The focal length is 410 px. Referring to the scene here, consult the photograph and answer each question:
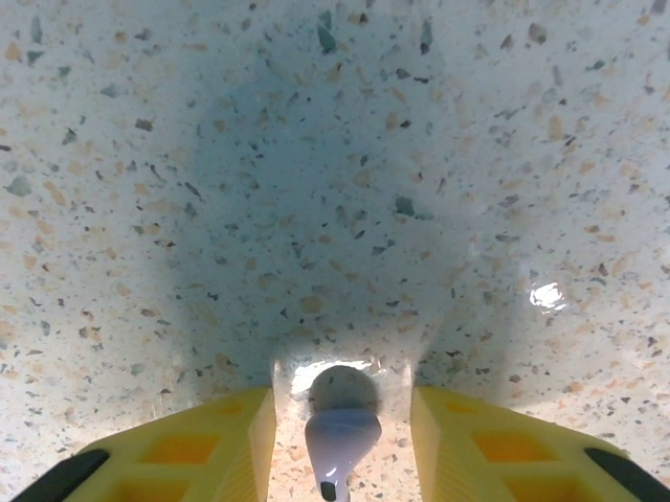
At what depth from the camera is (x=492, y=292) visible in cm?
8.2

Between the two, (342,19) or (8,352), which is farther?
(8,352)

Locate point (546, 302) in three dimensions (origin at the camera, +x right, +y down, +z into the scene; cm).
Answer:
(4.3, 1.0, 8.3)

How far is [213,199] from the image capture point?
7.6 cm

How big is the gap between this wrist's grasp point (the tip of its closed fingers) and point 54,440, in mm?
70

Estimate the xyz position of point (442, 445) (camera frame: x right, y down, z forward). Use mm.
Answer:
(18, 32, 69)

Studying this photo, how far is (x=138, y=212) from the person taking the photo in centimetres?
7.7

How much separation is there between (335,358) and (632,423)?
71 millimetres

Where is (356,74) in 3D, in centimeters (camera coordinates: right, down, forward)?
(0.3, -3.0, 6.8)

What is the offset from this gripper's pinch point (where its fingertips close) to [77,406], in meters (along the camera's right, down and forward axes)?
(-0.061, 0.000, 0.001)

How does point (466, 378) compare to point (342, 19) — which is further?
point (466, 378)

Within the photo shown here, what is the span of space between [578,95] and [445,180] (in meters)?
0.026

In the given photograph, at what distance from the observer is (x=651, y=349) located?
3.43 inches

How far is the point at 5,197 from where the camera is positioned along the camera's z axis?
76 mm

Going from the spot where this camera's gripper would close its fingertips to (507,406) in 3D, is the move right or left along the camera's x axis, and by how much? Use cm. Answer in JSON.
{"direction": "right", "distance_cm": 3.8}

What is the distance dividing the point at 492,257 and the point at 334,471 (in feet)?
0.179

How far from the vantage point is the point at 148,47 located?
0.220 ft

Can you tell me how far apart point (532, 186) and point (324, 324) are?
48mm

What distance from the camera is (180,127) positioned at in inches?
2.81

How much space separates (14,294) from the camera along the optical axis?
83 mm

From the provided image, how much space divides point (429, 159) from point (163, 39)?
49mm

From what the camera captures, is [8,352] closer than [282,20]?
No

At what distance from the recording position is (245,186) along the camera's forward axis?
0.075 meters

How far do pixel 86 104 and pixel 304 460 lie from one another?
89 mm
